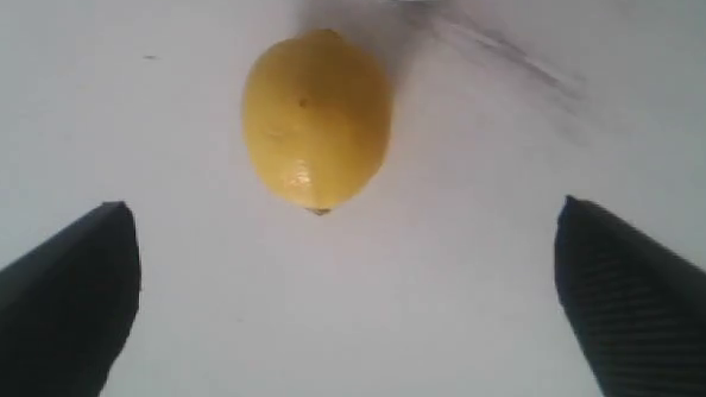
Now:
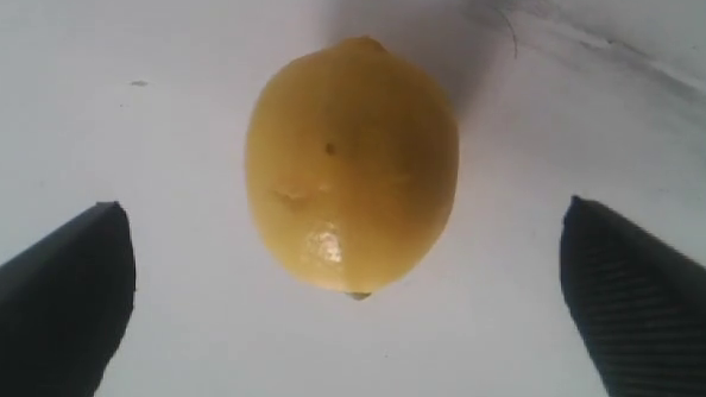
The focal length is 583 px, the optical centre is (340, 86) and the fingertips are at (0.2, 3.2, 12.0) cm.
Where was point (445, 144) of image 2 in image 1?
[383, 105]
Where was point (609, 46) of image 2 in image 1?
[498, 45]
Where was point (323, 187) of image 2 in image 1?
[297, 127]
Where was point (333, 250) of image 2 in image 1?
[304, 172]
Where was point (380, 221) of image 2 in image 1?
[337, 153]
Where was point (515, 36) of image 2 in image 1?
[435, 34]
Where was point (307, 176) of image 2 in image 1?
[285, 120]
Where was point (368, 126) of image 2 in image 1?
[330, 88]
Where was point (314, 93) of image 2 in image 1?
[291, 65]
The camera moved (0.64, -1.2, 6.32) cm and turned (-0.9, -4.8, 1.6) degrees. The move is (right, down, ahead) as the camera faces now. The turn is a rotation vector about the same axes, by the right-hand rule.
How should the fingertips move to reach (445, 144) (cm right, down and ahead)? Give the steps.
Match in image 1: (383, 105)
Lens distortion: small
Without the rotation = (383, 105) rotated by (0.9, 4.8, -1.6) degrees = (433, 94)
Shift in y = 94 - 144 = -50 px
Pixels from centre = 94 - 86 = 8 px
Depth = (focal length × move down - pixels from centre × move ahead) / shift = (583 × (-1.2) - 8 × 6.32) / (-50) = (-699.6 - 50.56) / (-50) = -750.16 / (-50) = 15.0 cm
Right of the camera = (x - centre x) × depth / focal length = (445 - 340) × 15.0 / 583 = 2.7 cm
Down from the camera = (y - centre y) × depth / focal length = (144 - 86) × 15.0 / 583 = 1.5 cm
Offset = (right, down, depth) - fingertips = (2.7, 1.5, 15.0) - (0.2, 3.2, 12.0) = (2.5, -1.7, 3.0) cm
If I closed now, would that point be between the fingertips? no
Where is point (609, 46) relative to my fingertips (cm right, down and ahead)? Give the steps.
Match in image 1: (498, 45)
Lens distortion: small
Without the rotation = (498, 45) rotated by (0.9, 4.8, -1.6) degrees = (551, 29)
Shift in x = 551 - 609 = -58 px
Pixels from centre = 551 - 340 = 211 px
Depth = (focal length × move right - pixels from centre × move ahead) / shift = (583 × 0.64 - 211 × 6.32) / (-58) = (373.12 - 1333.52) / (-58) = -960.4 / (-58) = 16.6 cm
Right of the camera = (x - centre x) × depth / focal length = (609 - 340) × 16.6 / 583 = 7.7 cm
Down from the camera = (y - centre y) × depth / focal length = (46 - 86) × 16.6 / 583 = -1.1 cm
Offset = (right, down, depth) - fingertips = (7.7, -1.1, 16.6) - (0.2, 3.2, 12.0) = (7.5, -4.3, 4.6) cm
If I closed now, would that point be between the fingertips? no
